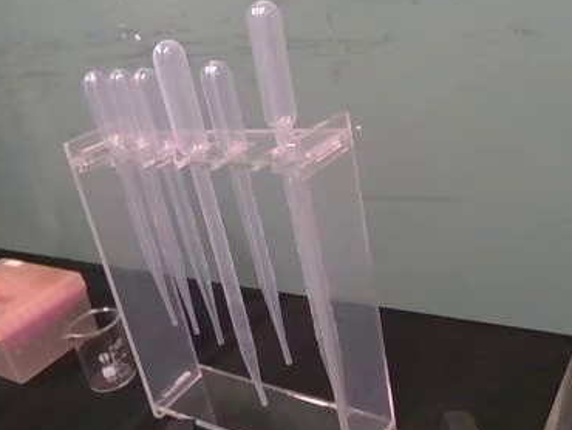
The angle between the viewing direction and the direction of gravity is 67°.
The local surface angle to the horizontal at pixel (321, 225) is 88°.
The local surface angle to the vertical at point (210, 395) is 88°.
